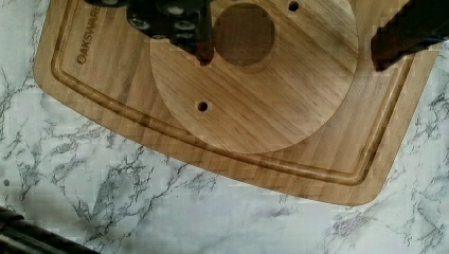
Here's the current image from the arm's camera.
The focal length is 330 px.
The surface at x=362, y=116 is 2.0 cm above the counter.
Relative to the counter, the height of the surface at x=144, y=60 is 2.0 cm.
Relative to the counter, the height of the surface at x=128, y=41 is 2.0 cm.
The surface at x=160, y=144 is 2.0 cm above the counter.
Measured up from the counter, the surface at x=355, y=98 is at 2.1 cm.
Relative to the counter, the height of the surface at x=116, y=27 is 2.0 cm.
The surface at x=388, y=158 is 2.1 cm above the counter.
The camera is 27.1 cm above the counter.
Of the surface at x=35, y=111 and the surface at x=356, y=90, the surface at x=356, y=90 is higher.
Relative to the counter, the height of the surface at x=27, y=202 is 0.0 cm.
